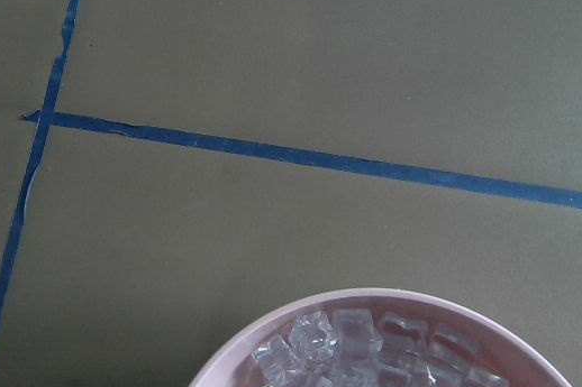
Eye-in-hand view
How wide is the ice @ column 281, row 367, for grasping purposes? 1.9 cm
How far into the scene is the ice @ column 281, row 367, counting from the camera? Approximately 27.2 cm.
